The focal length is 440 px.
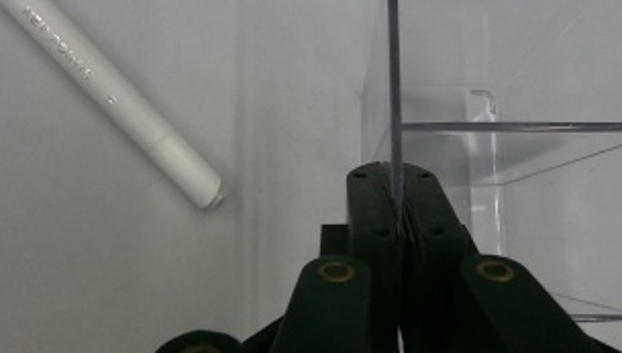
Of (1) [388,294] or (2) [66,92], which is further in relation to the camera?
(2) [66,92]

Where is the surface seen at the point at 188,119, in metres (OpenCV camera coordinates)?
(-0.045, -0.021, 0.167)

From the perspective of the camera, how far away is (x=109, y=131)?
6.26 inches

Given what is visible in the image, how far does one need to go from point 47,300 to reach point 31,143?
5.1cm

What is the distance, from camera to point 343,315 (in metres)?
0.061

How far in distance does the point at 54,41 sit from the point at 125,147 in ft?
0.129

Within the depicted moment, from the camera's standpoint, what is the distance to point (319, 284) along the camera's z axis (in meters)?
0.068

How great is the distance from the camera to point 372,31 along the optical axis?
19.4 cm

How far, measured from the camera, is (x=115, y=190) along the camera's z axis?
157mm

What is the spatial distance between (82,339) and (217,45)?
112 millimetres

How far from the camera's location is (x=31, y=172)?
0.151m

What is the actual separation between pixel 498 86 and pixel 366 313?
18.1 centimetres

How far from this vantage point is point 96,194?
155 millimetres

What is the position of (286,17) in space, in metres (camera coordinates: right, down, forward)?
(-0.010, -0.066, 0.184)

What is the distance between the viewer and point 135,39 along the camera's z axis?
16.6 cm

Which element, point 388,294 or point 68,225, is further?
point 68,225

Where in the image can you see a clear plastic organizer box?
[537,111]
